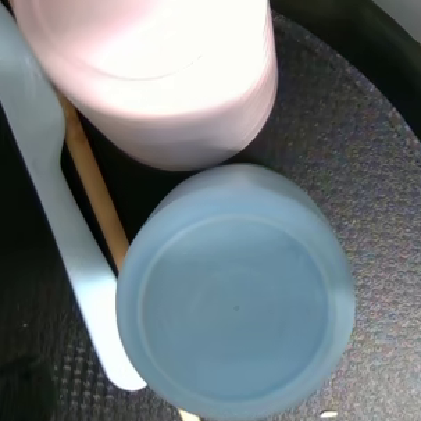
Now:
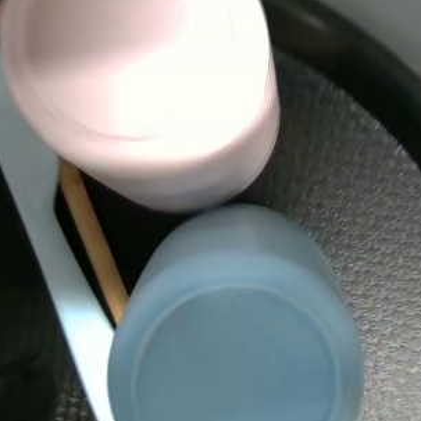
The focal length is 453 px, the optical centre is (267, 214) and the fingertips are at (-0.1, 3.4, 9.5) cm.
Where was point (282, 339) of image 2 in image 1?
[279, 270]
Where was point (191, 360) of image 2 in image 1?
[193, 288]
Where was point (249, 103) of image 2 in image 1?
[250, 58]
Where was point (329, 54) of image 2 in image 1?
[327, 17]
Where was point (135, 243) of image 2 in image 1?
[138, 204]
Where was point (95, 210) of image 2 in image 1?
[100, 169]
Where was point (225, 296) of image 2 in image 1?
[226, 228]
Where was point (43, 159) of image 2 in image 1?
[50, 115]
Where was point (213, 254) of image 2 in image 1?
[214, 192]
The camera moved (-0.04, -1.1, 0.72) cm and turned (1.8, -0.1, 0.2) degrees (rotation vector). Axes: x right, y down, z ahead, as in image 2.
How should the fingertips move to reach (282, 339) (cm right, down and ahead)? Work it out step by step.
Same point in image 1: (279, 270)
Lens distortion: small
Corrected for the turn = (279, 270) rotated by (-1.8, 0.1, -0.2) degrees = (280, 284)
Disparity in y = 284 - 339 = -55 px
Pixels from centre = 284 - 214 = 70 px
Depth = (focal length * move down - pixels from centre * move ahead) / disparity = (453 * (-1.1) - 70 * 0.72) / (-55) = (-498.3 - 50.4) / (-55) = -548.7 / (-55) = 10.0 cm
Right of the camera = (x - centre x) * depth / focal length = (282 - 267) * 10.0 / 453 = 0.3 cm
Down from the camera = (y - centre y) * depth / focal length = (339 - 214) * 10.0 / 453 = 2.8 cm
Offset = (right, down, depth) - fingertips = (0.3, 2.8, 10.0) - (-0.1, 3.4, 9.5) = (0.4, -0.6, 0.5) cm
Would the fingertips close on that exact spot? maybe
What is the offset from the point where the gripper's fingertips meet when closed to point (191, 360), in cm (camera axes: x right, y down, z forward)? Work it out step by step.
Same point in image 1: (193, 288)
Lens distortion: small
Corrected for the turn = (193, 288) rotated by (-1.8, 0.1, -0.2) degrees = (194, 303)
Disparity in y = 303 - 360 = -57 px
Pixels from centre = 303 - 214 = 89 px
Depth = (focal length * move down - pixels from centre * move ahead) / disparity = (453 * (-1.1) - 89 * 0.72) / (-57) = (-498.3 - 64.08) / (-57) = -562.38 / (-57) = 9.9 cm
Right of the camera = (x - centre x) * depth / focal length = (191 - 267) * 9.9 / 453 = -1.7 cm
Down from the camera = (y - centre y) * depth / focal length = (360 - 214) * 9.9 / 453 = 3.2 cm
Offset = (right, down, depth) - fingertips = (-1.7, 3.2, 9.9) - (-0.1, 3.4, 9.5) = (-1.6, -0.2, 0.4) cm
Would the fingertips close on that exact spot? yes
